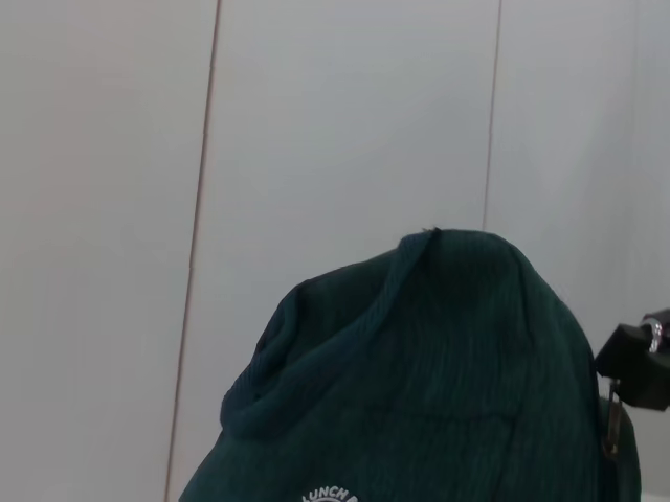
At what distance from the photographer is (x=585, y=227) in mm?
925

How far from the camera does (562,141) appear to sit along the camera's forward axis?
0.887 meters

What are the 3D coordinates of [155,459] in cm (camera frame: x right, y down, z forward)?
(-13.4, 16.0, 49.9)

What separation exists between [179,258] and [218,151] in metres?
0.097

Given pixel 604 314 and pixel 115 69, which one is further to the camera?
pixel 604 314

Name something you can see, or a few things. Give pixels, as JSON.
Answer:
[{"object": "bag", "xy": [419, 396]}]

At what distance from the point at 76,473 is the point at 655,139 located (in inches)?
39.75

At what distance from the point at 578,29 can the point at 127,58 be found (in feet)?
2.253

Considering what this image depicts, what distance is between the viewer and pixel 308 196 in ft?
1.958

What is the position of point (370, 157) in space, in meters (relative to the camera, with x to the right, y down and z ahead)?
(0.043, -0.099, 0.649)

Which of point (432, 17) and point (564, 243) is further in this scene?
point (564, 243)

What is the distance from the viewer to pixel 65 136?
0.457m

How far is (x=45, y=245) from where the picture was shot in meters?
0.447

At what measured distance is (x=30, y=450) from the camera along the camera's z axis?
0.440m

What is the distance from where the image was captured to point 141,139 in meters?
0.493

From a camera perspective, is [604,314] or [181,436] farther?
[604,314]

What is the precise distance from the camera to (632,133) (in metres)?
1.019

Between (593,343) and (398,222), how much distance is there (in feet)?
1.435
